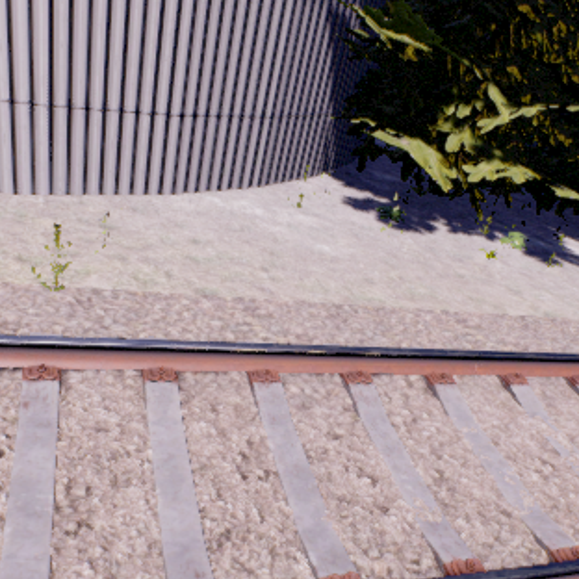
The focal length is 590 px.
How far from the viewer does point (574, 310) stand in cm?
745

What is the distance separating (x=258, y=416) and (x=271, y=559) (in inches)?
46.6

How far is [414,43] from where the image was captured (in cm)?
840

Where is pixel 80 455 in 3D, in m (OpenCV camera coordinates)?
(-1.24, 1.01, 3.47)

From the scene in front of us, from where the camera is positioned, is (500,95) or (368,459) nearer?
(368,459)

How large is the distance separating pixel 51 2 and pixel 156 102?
1423mm

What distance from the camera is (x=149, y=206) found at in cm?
730

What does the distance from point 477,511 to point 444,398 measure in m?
1.15

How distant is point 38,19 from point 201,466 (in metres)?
4.80

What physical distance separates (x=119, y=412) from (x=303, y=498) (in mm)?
1330

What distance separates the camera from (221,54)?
7.36 metres

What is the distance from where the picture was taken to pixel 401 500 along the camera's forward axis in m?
3.68

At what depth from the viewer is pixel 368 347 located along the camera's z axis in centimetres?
477

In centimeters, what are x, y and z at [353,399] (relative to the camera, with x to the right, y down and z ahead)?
(50, 87, 447)

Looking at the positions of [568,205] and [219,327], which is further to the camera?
[568,205]

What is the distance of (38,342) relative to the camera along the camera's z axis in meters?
3.92

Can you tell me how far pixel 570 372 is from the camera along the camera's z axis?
18.0 ft

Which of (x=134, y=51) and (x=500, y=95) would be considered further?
(x=500, y=95)

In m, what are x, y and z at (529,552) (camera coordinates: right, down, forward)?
(1.51, 1.66, 3.52)

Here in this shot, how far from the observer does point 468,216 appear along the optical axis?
9929mm

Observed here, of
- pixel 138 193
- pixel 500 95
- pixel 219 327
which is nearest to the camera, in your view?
pixel 219 327

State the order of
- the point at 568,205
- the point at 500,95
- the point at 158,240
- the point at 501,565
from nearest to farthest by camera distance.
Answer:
1. the point at 501,565
2. the point at 158,240
3. the point at 500,95
4. the point at 568,205

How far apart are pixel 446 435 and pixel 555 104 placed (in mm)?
5655
